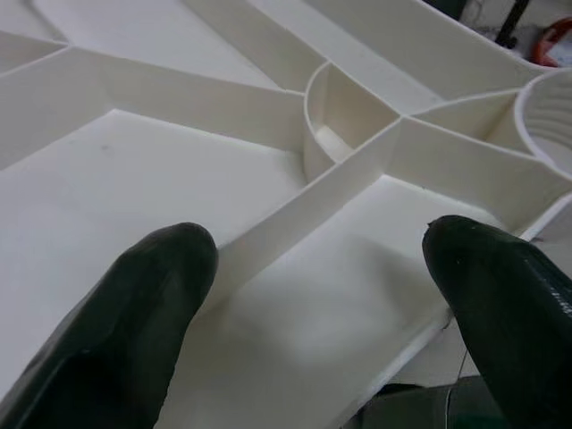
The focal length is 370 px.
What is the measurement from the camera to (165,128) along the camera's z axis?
0.163 m

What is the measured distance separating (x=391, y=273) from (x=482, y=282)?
0.161 feet

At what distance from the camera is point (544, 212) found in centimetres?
12.0

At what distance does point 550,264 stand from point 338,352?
2.58 inches

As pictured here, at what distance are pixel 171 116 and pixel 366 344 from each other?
0.125 metres

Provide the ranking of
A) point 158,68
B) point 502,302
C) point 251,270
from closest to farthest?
1. point 502,302
2. point 251,270
3. point 158,68

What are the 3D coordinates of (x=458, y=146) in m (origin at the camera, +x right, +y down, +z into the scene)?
(0.062, -0.025, 0.134)

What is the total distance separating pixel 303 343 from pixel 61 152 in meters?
0.131

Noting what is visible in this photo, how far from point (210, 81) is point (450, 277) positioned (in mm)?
118

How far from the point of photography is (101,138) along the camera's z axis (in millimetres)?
164

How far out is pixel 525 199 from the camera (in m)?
0.127

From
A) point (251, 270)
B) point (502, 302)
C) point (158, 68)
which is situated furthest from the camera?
point (158, 68)

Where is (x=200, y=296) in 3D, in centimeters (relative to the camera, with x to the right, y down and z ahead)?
(-2.1, 2.0, 8.7)

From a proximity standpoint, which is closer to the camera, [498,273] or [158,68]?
[498,273]

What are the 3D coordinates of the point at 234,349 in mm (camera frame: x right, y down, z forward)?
(-18, 44, 116)

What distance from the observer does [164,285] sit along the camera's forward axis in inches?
2.78

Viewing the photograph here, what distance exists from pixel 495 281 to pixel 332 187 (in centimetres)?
7.5

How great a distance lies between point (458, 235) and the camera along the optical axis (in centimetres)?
8.9

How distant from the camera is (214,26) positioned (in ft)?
0.678

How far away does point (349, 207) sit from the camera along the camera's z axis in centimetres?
13.9

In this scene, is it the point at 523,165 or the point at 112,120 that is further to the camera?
the point at 112,120

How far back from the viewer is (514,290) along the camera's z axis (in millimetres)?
67

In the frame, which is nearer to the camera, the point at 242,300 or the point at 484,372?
the point at 484,372
